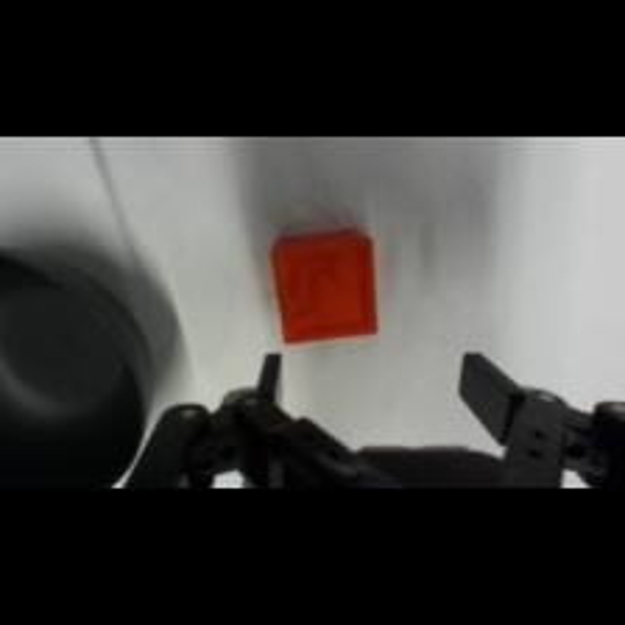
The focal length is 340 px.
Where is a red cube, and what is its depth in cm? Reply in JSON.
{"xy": [325, 285], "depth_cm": 18.2}
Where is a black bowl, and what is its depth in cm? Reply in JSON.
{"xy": [76, 366], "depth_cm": 24.9}
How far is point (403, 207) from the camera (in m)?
0.218
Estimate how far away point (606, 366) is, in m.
0.255
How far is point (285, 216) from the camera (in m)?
0.218
